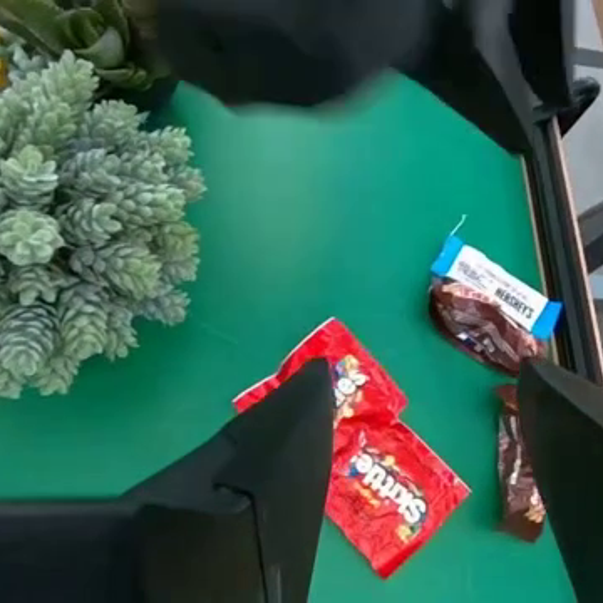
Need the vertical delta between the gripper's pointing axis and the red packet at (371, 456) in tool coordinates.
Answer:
14.6 cm down
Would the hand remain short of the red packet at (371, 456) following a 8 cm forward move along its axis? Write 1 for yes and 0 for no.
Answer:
1
